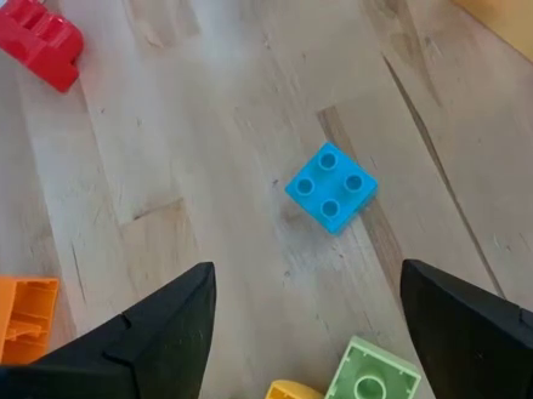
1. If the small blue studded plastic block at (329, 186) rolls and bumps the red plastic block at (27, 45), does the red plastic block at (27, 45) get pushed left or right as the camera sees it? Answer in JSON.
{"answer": "left"}
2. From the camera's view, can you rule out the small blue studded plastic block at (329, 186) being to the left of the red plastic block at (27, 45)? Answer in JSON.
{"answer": "yes"}
